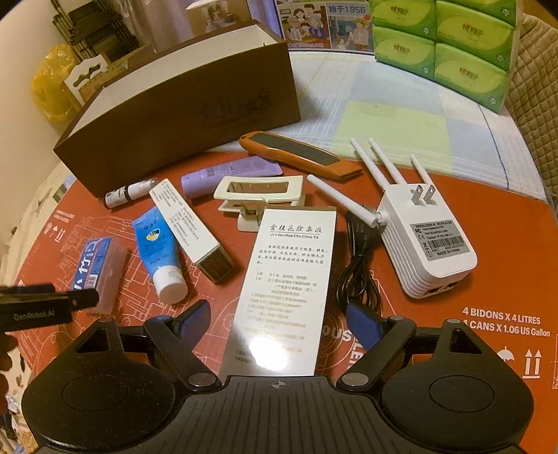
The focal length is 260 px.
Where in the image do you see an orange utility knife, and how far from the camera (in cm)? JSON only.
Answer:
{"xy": [300, 155], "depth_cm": 26.6}

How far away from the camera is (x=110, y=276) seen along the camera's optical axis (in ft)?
0.76

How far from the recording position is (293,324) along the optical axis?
15.7 centimetres

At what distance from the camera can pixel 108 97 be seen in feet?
1.32

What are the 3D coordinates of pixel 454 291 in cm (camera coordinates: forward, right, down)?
(17.5, 14.3, 4.1)

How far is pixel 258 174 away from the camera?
0.911 ft

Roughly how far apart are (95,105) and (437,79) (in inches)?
24.60

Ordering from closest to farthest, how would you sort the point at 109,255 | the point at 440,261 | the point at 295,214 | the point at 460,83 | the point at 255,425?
1. the point at 255,425
2. the point at 440,261
3. the point at 295,214
4. the point at 109,255
5. the point at 460,83

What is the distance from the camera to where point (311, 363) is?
0.464 feet

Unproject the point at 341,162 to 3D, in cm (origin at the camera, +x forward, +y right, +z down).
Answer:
(25.8, 6.5, -8.1)

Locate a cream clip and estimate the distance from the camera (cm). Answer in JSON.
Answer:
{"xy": [259, 194], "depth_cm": 23.4}

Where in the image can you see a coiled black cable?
(361,269)

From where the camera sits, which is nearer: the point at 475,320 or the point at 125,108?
the point at 475,320

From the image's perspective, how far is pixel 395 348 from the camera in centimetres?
7.1

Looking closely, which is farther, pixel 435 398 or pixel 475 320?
pixel 475 320

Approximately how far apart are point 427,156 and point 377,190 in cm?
8.5

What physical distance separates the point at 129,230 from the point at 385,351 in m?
0.31

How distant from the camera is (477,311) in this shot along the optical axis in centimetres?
16.0

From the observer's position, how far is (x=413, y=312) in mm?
176

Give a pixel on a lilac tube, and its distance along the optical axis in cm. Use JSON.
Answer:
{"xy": [230, 170], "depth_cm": 27.3}

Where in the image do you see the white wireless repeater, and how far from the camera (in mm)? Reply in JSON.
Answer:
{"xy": [423, 238], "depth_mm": 162}

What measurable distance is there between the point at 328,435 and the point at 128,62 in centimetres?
133.0

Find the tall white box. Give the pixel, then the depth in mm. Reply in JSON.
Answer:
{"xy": [291, 279], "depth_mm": 174}
